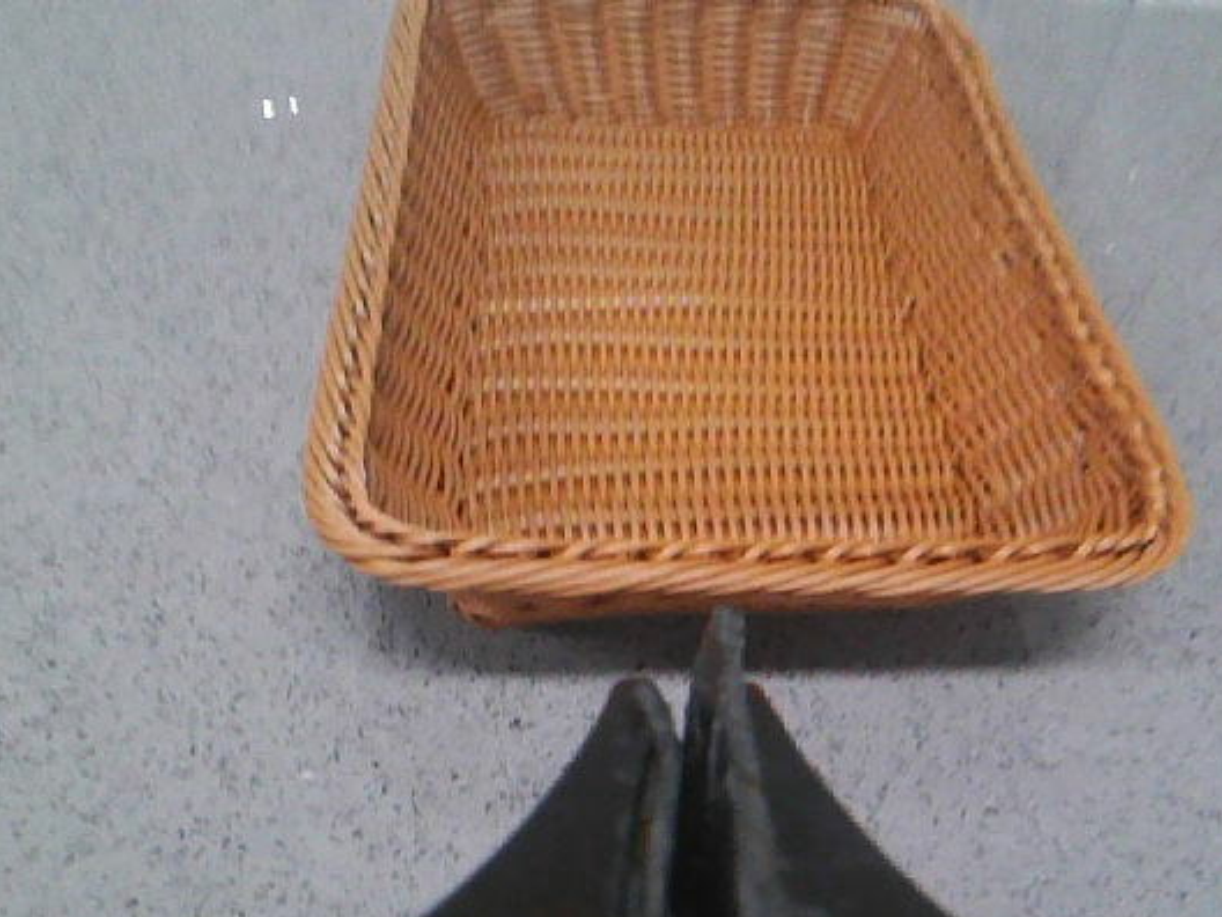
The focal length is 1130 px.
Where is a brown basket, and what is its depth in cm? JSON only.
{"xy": [720, 313], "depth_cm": 43.4}
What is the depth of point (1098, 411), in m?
0.35
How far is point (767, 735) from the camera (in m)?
0.10
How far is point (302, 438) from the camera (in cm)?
38.9
